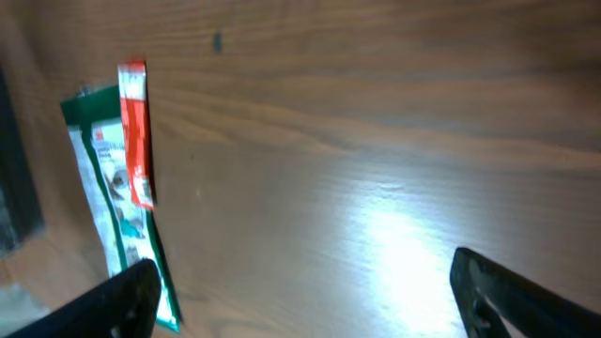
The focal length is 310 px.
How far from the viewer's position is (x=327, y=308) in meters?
0.25

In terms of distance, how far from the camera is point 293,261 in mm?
252

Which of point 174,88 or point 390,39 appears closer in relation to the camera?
point 390,39

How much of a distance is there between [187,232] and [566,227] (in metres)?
0.31

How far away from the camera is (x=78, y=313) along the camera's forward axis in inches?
2.50

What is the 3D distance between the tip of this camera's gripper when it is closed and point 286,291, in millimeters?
186

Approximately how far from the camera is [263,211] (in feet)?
0.84

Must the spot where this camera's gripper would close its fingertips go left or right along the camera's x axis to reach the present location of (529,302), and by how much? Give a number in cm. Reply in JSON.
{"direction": "right", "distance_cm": 4.9}

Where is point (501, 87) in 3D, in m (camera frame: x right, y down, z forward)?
(0.100, -0.039, 0.148)

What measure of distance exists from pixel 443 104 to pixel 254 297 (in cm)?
23.7

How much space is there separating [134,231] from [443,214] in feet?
1.08

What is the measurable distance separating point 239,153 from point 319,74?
0.10 m

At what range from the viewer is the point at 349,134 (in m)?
0.20

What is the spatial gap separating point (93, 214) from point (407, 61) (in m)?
0.43

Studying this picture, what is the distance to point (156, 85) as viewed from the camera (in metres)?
0.29

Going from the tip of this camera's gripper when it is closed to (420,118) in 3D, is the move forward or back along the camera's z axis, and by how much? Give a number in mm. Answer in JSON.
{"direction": "forward", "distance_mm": 77}

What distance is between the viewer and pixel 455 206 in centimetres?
17.4

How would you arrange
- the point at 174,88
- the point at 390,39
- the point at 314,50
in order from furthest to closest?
1. the point at 174,88
2. the point at 314,50
3. the point at 390,39

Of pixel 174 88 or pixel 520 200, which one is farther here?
pixel 174 88

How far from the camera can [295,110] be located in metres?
0.21

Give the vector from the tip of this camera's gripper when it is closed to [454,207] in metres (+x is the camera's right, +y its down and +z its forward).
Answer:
(0.091, -0.012, 0.080)

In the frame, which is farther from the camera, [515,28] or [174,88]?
[174,88]

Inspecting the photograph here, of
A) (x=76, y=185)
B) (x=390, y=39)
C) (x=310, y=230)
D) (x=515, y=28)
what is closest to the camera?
(x=515, y=28)

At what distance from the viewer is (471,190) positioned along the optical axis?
16.7 centimetres

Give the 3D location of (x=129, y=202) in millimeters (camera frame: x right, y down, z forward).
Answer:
(-191, 39, 344)

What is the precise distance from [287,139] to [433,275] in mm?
133

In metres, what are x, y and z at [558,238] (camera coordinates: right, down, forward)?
(0.132, 0.036, 0.152)
